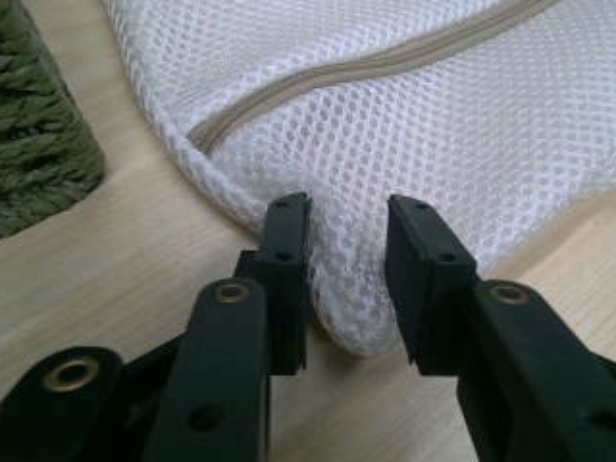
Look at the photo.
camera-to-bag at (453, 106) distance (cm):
13.0
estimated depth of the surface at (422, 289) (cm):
7.3
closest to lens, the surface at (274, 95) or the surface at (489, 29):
surface at (274, 95)
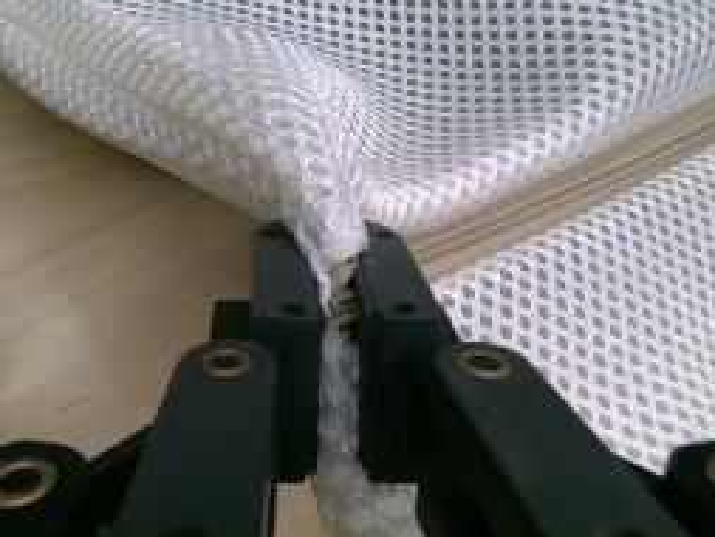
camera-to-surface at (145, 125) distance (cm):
13.4
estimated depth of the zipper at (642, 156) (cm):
18.9
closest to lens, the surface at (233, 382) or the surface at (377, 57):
surface at (233, 382)
